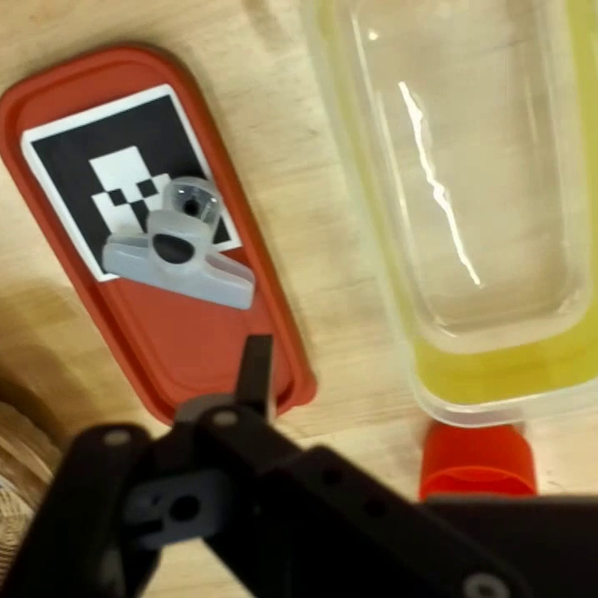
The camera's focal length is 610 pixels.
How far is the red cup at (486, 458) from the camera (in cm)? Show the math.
Actual size ~ 6.8 cm
Opposite edges: (422, 460), (533, 457)
Size in the image = sqrt((533 - 422)**2 + (460 - 457)**2) = 111 px
Depth = focal length * actual size / size in the image = 610 * 6.8 / 111 = 37.4 cm
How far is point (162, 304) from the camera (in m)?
0.377
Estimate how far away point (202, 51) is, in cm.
30.4
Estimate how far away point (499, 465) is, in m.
0.355
